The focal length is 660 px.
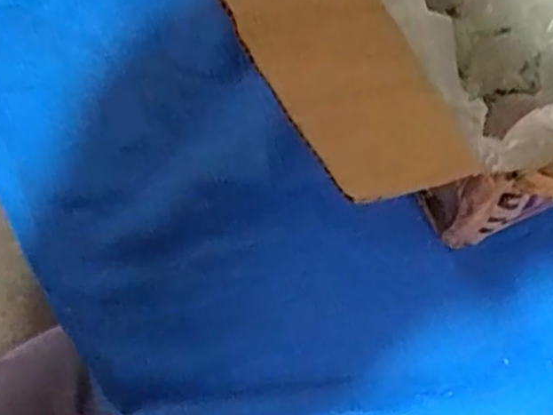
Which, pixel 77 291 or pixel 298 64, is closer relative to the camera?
pixel 298 64

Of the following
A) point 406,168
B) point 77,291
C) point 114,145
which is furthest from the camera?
point 114,145

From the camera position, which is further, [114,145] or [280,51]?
[114,145]

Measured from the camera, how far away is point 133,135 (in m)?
0.400

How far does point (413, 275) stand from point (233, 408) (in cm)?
12.0

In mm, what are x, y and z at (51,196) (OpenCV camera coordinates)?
(-127, -4, 378)

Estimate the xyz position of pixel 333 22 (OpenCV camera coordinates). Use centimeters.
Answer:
(2.3, -7.3, 28.0)

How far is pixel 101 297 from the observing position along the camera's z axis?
1.172 ft

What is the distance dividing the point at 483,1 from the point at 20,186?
11.02 inches

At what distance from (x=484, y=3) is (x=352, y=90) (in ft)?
0.551

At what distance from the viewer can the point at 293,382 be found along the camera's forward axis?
333 millimetres

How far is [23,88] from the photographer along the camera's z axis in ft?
1.363

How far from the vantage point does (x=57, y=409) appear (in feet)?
1.401

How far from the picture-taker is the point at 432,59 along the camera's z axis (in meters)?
0.296

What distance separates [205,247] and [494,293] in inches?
6.30

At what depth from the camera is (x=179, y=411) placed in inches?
12.94

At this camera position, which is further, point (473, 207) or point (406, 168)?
point (473, 207)

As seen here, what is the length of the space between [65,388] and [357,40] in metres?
0.302

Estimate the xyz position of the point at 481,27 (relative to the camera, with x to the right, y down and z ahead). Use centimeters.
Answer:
(11.5, -9.8, 38.4)

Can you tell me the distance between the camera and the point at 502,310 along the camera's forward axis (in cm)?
34.3

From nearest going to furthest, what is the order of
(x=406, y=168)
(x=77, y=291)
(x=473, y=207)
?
1. (x=406, y=168)
2. (x=473, y=207)
3. (x=77, y=291)

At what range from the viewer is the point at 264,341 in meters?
0.346

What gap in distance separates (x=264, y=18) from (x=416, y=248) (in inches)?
6.20
